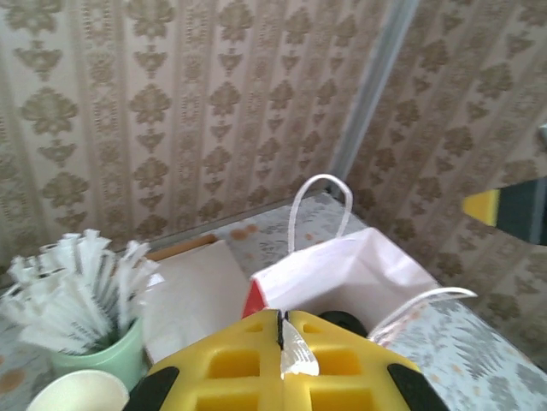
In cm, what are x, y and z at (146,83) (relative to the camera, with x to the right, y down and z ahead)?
(-20.3, -19.1, 51.7)

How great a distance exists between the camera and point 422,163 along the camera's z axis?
0.820 metres

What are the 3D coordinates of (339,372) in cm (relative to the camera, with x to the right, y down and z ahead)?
(1.4, 3.7, 7.5)

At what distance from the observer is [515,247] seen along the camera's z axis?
0.703m

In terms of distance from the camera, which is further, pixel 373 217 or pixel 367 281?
pixel 373 217

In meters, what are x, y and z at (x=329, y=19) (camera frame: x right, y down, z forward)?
(0.107, -0.375, 0.665)

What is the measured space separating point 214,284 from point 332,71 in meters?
0.536

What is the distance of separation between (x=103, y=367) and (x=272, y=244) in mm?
452

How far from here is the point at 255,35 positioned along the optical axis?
58.6 cm

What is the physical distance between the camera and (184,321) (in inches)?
20.62

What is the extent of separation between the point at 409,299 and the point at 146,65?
0.505 m

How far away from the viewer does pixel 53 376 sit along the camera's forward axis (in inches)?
18.46

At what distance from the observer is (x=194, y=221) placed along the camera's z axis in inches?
30.54

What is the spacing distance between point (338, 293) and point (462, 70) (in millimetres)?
544

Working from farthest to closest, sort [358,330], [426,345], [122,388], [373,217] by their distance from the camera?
[373,217], [426,345], [358,330], [122,388]

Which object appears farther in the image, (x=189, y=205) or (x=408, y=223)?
(x=408, y=223)

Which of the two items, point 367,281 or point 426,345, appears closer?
point 367,281

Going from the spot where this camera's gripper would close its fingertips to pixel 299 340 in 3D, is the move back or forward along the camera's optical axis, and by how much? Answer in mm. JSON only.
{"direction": "back", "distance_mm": 21}

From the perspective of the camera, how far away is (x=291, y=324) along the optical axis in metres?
0.080

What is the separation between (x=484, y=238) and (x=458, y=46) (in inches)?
16.60

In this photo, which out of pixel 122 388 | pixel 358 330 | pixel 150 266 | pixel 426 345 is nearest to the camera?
pixel 122 388

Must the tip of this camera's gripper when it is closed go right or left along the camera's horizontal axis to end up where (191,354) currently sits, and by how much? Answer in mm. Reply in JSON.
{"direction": "left", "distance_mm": 20}

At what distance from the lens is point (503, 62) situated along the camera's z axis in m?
0.641

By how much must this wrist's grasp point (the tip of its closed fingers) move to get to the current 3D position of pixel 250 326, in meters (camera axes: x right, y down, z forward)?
(-0.008, -0.005, -0.012)

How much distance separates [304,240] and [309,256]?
0.395 m

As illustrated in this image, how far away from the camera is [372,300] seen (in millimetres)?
494

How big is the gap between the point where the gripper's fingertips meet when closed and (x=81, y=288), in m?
0.344
